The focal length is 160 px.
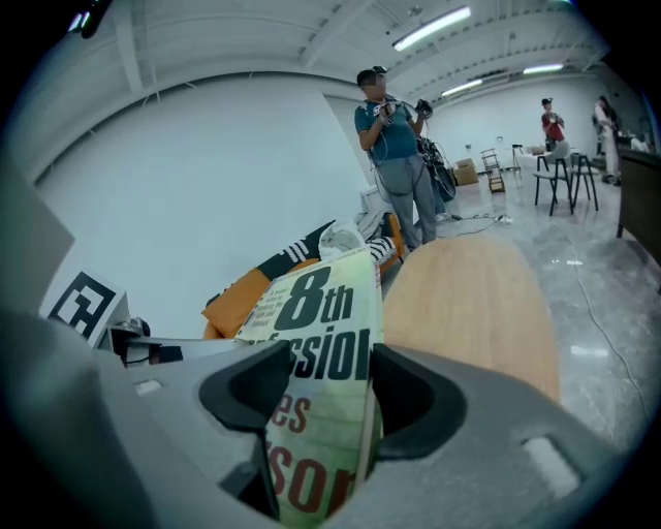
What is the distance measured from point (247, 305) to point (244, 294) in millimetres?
93

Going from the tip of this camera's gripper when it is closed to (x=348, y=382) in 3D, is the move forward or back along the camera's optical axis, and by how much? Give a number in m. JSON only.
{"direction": "back", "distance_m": 0.030}

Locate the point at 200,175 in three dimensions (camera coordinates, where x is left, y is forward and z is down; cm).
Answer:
(106.7, 92.5, -74.6)

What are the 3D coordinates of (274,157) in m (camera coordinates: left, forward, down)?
(0.569, 1.272, -1.063)

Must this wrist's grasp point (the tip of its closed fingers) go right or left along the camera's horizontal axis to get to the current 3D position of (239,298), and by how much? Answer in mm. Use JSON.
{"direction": "left", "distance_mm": 636}

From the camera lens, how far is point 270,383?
0.067 metres

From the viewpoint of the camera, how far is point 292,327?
11.7 centimetres

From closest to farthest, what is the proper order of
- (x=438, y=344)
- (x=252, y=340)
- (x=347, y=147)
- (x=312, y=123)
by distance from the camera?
1. (x=252, y=340)
2. (x=438, y=344)
3. (x=312, y=123)
4. (x=347, y=147)

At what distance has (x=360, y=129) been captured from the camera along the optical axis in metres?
0.969

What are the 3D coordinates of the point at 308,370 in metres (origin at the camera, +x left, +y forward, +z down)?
(0.016, 0.091, 0.067)

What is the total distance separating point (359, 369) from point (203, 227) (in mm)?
1418

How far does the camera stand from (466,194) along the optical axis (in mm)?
2493

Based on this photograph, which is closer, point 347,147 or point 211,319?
point 211,319

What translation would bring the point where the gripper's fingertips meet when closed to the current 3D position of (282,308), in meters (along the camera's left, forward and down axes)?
(0.039, 0.028, -0.016)

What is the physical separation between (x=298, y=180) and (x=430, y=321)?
160.6cm

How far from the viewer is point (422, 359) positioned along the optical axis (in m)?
0.062

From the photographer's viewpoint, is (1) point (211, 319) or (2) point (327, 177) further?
(2) point (327, 177)

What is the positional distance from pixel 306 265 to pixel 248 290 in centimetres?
48.4

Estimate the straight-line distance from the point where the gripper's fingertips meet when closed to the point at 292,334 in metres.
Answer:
0.025

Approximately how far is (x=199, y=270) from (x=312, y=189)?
1.290 metres

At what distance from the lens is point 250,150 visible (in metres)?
1.134

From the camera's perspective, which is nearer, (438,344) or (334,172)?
(438,344)

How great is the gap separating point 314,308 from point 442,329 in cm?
38.2

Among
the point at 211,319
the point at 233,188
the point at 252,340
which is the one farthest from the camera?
the point at 233,188

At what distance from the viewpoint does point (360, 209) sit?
1946mm

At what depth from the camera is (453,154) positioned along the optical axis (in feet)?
9.780

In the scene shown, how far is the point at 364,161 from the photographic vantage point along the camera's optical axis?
198.0cm
